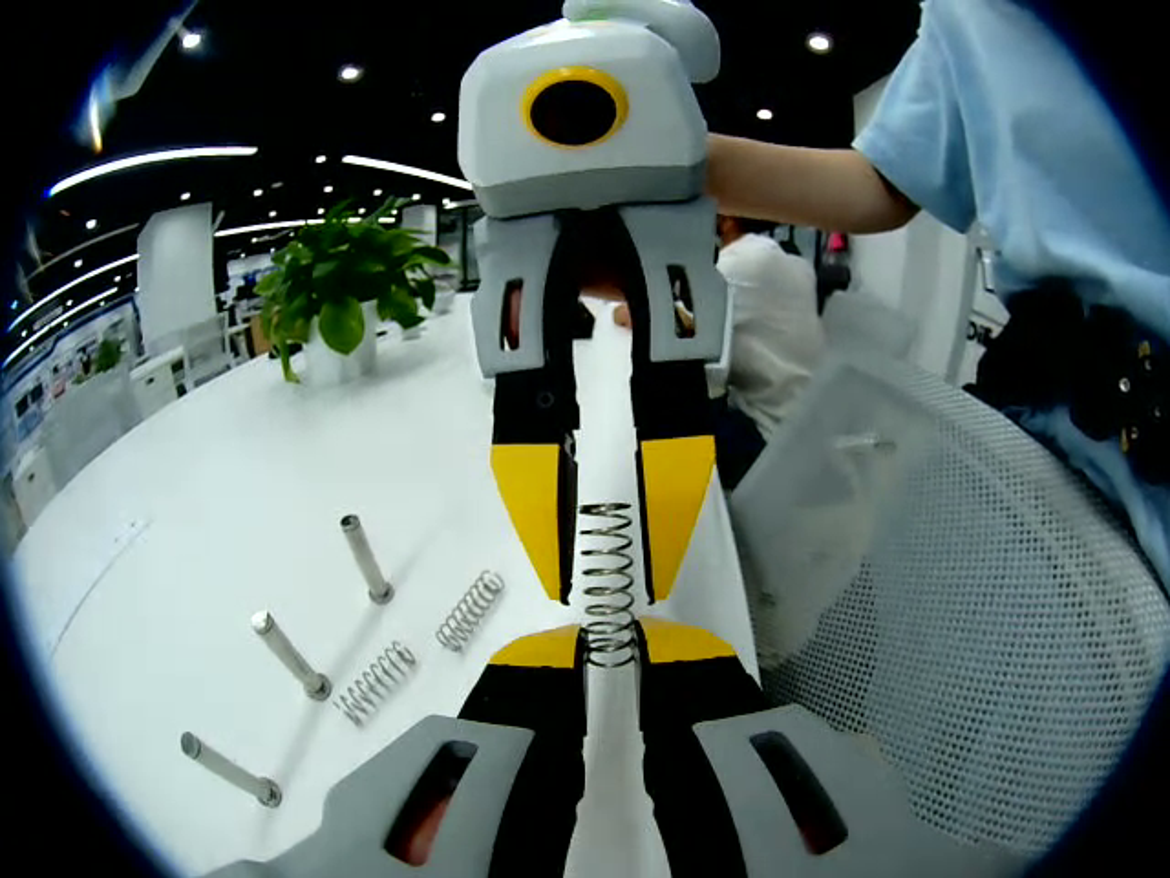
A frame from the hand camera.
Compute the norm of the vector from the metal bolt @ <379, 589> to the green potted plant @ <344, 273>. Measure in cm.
My estimate is 46.1 cm.
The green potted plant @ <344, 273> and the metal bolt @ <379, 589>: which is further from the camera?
I think the green potted plant.
